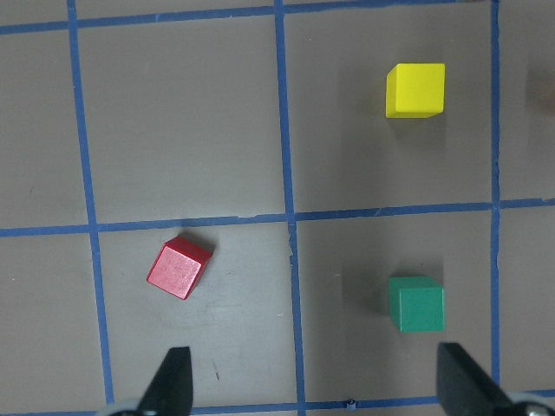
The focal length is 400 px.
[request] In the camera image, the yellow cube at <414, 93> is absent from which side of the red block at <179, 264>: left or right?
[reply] left
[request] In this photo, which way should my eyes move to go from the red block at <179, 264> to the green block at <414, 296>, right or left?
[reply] right
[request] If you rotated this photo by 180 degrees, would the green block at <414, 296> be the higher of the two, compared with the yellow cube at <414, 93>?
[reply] yes
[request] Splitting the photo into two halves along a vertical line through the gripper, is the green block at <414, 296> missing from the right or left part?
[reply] left
